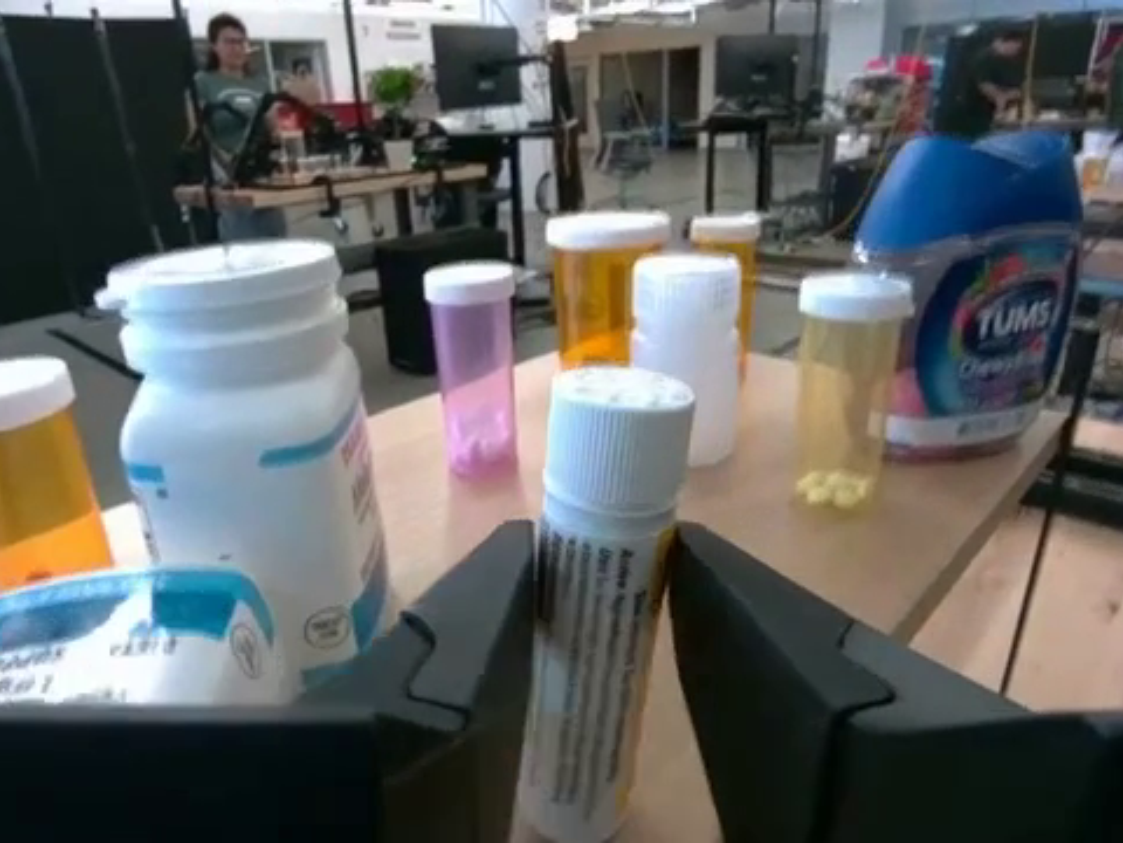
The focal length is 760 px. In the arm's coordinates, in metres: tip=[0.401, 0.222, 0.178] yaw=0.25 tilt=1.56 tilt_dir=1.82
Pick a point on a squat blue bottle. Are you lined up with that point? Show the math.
Squat blue bottle: at (974, 291)
Going straight down, the gripper lands at: (615, 560)
Offset right in the image: about 0.108 m
Offset up in the image: about 0.113 m
Image right, in the arm's axes = (cos(yaw), sin(yaw)) = (cos(0.25), sin(0.25)) = (0.969, 0.247)
Image up, in the arm's axes = (-sin(yaw), cos(yaw)) = (-0.247, 0.969)
Move = offset right * image right + offset up * image up = 0.108 * (0.969, 0.247) + 0.113 * (-0.247, 0.969) = (0.077, 0.136) m
Target = tip + move = (0.401, 0.222) + (0.077, 0.136) = (0.478, 0.358) m
Length of the move = sqrt(0.077^2 + 0.136^2) = 0.156 m
Lined up (within 0.02 m)? 0.156 >= 0.02, so no
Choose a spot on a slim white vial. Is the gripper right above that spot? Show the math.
Slim white vial: at (593, 595)
Going straight down, the gripper lands at: (615, 560)
Offset right in the image: about -0.004 m
Offset up in the image: about -0.010 m
Image right, in the arm's axes = (cos(yaw), sin(yaw)) = (cos(0.25), sin(0.25)) = (0.969, 0.247)
Image up, in the arm's axes = (-sin(yaw), cos(yaw)) = (-0.247, 0.969)
Move = offset right * image right + offset up * image up = -0.004 * (0.969, 0.247) + (-0.010) * (-0.247, 0.969) = (-0.001, -0.011) m
Target = tip + move = (0.401, 0.222) + (-0.001, -0.011) = (0.400, 0.211) m
Length of the move = sqrt((-0.001)^2 + (-0.011)^2) = 0.011 m
Lined up (within 0.02 m)? 0.011 < 0.02, so yes
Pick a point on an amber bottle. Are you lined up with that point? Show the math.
Amber bottle: at (10, 464)
Going straight down, the gripper lands at: (615, 560)
Offset right in the image: about -0.114 m
Offset up in the image: about 0.037 m
Image right, in the arm's axes = (cos(yaw), sin(yaw)) = (cos(0.25), sin(0.25)) = (0.969, 0.247)
Image up, in the arm's axes = (-sin(yaw), cos(yaw)) = (-0.247, 0.969)
Move = offset right * image right + offset up * image up = -0.114 * (0.969, 0.247) + 0.037 * (-0.247, 0.969) = (-0.120, 0.008) m
Target = tip + move = (0.401, 0.222) + (-0.120, 0.008) = (0.281, 0.230) m
Length of the move = sqrt((-0.120)^2 + 0.008^2) = 0.120 m
Lined up (within 0.02 m)? 0.120 >= 0.02, so no
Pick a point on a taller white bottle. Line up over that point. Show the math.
Taller white bottle: at (249, 457)
Going straight down, the gripper lands at: (615, 560)
Offset right in the image: about -0.061 m
Offset up in the image: about 0.023 m
Image right, in the arm's axes = (cos(yaw), sin(yaw)) = (cos(0.25), sin(0.25)) = (0.969, 0.247)
Image up, in the arm's axes = (-sin(yaw), cos(yaw)) = (-0.247, 0.969)
Move = offset right * image right + offset up * image up = -0.061 * (0.969, 0.247) + 0.023 * (-0.247, 0.969) = (-0.065, 0.007) m
Target = tip + move = (0.401, 0.222) + (-0.065, 0.007) = (0.336, 0.229) m
Length of the move = sqrt((-0.065)^2 + 0.007^2) = 0.065 m
Lined up before the move (within 0.02 m)? 0.065 >= 0.02, so no
